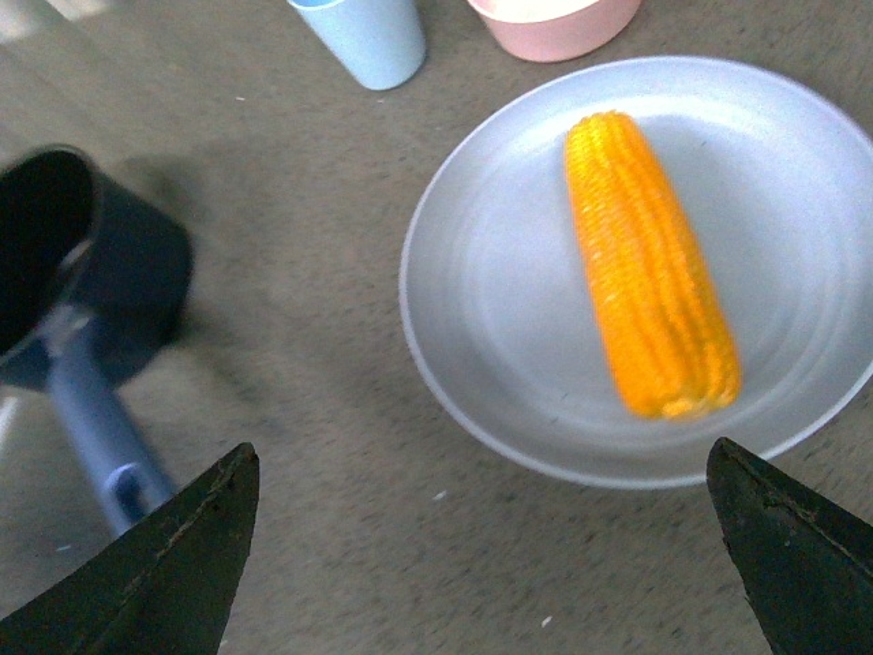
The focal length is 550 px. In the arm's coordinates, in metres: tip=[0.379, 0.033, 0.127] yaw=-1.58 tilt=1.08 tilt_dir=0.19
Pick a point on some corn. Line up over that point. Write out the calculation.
Corn: pixel (671, 351)
Spot straight below the gripper: (580, 566)
Offset right in the image ≈ 0.049 m
Offset up in the image ≈ 0.069 m
Image right, in the arm's axes = (cos(yaw), sin(yaw)) = (cos(-1.58), sin(-1.58)) = (-0.009, -1.000)
Image up, in the arm's axes = (-sin(yaw), cos(yaw)) = (1.000, -0.009)
Move = offset right · image right + offset up · image up = 0.049 · (-0.009, -1.000) + 0.069 · (1.000, -0.009) = (0.069, -0.050) m
Goal = tip + move = (0.379, 0.033) + (0.069, -0.050) = (0.448, -0.017) m
Length of the move = √(0.069² + (-0.050)²) = 0.085 m
Lined up to begin with (within 0.02 m)? 0.085 ≥ 0.02, so no
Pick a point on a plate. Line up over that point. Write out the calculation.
Plate: pixel (768, 164)
Spot straight below the gripper: (580, 566)
Offset right in the image ≈ 0.113 m
Offset up in the image ≈ 0.172 m
Image right, in the arm's axes = (cos(yaw), sin(yaw)) = (cos(-1.58), sin(-1.58)) = (-0.009, -1.000)
Image up, in the arm's axes = (-sin(yaw), cos(yaw)) = (1.000, -0.009)
Move = offset right · image right + offset up · image up = 0.113 · (-0.009, -1.000) + 0.172 · (1.000, -0.009) = (0.171, -0.115) m
Goal = tip + move = (0.379, 0.033) + (0.171, -0.115) = (0.550, -0.082) m
Length of the move = √(0.171² + (-0.115)²) = 0.206 m
Lined up to begin with (within 0.02 m)? 0.206 ≥ 0.02, so no
